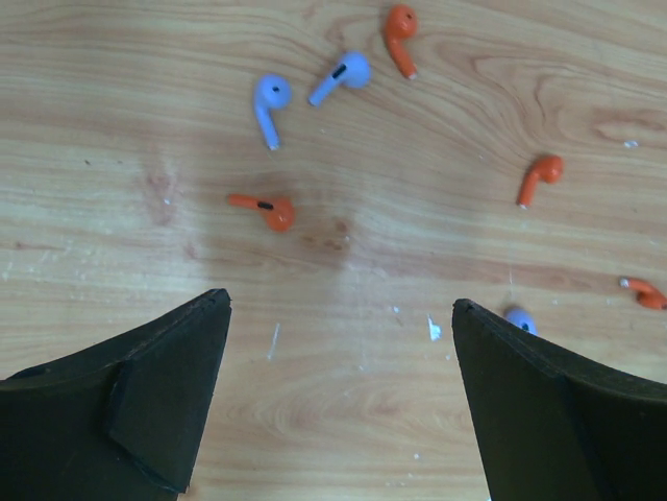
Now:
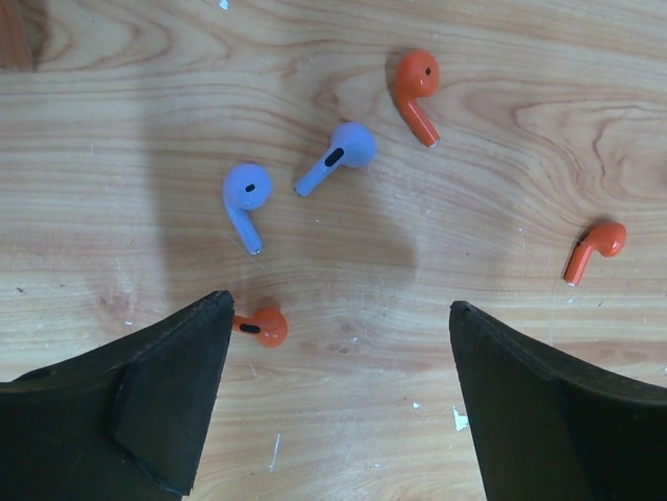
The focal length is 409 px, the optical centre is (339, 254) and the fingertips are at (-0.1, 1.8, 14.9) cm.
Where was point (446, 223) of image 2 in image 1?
[422, 145]
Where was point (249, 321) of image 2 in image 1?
[265, 200]
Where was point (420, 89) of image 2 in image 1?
[403, 30]
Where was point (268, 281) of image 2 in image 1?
[281, 177]
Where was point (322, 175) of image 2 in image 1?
[330, 88]
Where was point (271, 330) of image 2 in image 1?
[282, 212]
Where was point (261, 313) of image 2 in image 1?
[274, 198]
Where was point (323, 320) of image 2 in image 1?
[322, 217]
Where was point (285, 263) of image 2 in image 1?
[295, 163]
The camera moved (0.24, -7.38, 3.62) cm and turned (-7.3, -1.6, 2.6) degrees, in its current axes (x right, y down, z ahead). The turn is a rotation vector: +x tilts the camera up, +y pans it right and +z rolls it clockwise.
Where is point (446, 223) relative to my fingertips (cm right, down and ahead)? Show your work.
Same point in image 1: (422, 145)
Lens distortion: small
Without the rotation = (422, 145) rotated by (7.3, 1.6, -2.6) degrees = (431, 82)
Shift in y = 82 - 223 = -141 px
Pixels from centre = 82 - 254 = -172 px
Depth = (focal length * move down - pixels from centre * move ahead) / shift = (409 * (-7.38) - (-172) * 3.62) / (-141) = (-3018.42 - (-622.64)) / (-141) = -2395.78 / (-141) = 17.0 cm
Right of the camera = (x - centre x) * depth / focal length = (446 - 339) * 17.0 / 409 = 4.4 cm
Down from the camera = (y - centre y) * depth / focal length = (223 - 254) * 17.0 / 409 = -1.3 cm
From the fingertips = (right, down, depth) - fingertips = (4.4, -1.3, 17.0) - (-0.1, 1.8, 14.9) = (4.5, -3.1, 2.1) cm
Between the fingers? no
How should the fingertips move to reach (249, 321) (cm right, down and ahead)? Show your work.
Same point in image 1: (265, 200)
Lens distortion: small
Without the rotation = (265, 200) rotated by (7.3, 1.6, -2.6) degrees = (271, 149)
Shift in y = 149 - 321 = -172 px
Pixels from centre = 149 - 254 = -105 px
Depth = (focal length * move down - pixels from centre * move ahead) / shift = (409 * (-7.38) - (-105) * 3.62) / (-172) = (-3018.42 - (-380.1)) / (-172) = -2638.32 / (-172) = 15.3 cm
Right of the camera = (x - centre x) * depth / focal length = (249 - 339) * 15.3 / 409 = -3.4 cm
Down from the camera = (y - centre y) * depth / focal length = (321 - 254) * 15.3 / 409 = 2.5 cm
From the fingertips = (right, down, depth) - fingertips = (-3.4, 2.5, 15.3) - (-0.1, 1.8, 14.9) = (-3.3, 0.7, 0.4) cm
Between the fingers? maybe
